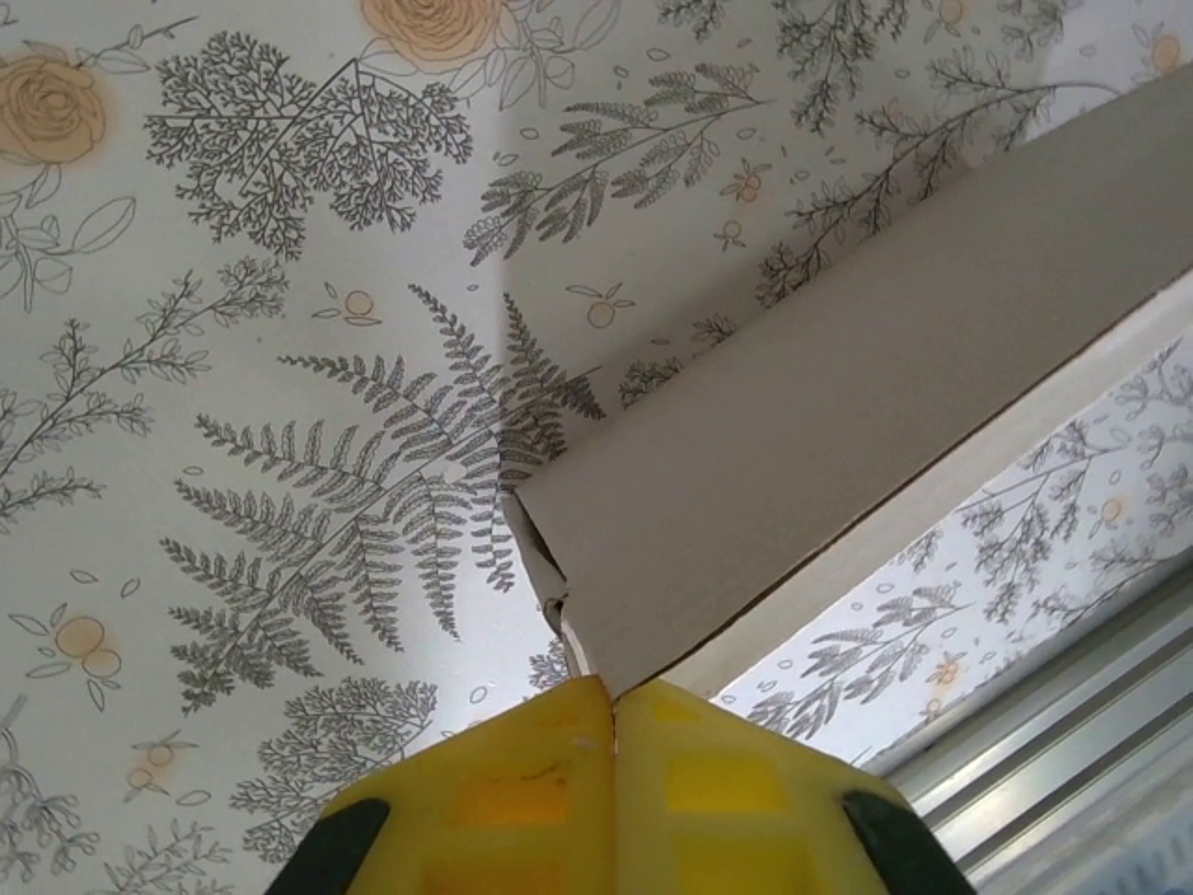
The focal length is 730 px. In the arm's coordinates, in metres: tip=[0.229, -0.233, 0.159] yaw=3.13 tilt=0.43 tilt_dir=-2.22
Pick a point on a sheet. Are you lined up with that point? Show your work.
Sheet: at (345, 256)
Where the gripper would land: (493, 509)
Offset right in the image: about -0.041 m
Offset up in the image: about 0.078 m
Image right, in the arm's axes = (cos(yaw), sin(yaw)) = (cos(3.13), sin(3.13)) = (-1.000, 0.012)
Image up, in the arm's axes = (-sin(yaw), cos(yaw)) = (-0.012, -1.000)
Move = offset right * image right + offset up * image up = -0.041 * (-1.000, 0.012) + 0.078 * (-0.012, -1.000) = (0.040, -0.078) m
New position = tip + move = (0.229, -0.233) + (0.040, -0.078) = (0.269, -0.311) m
Distance to move = sqrt(0.040^2 + (-0.078)^2) = 0.088 m
Lined up (within 0.02 m)? 0.088 >= 0.02, so no
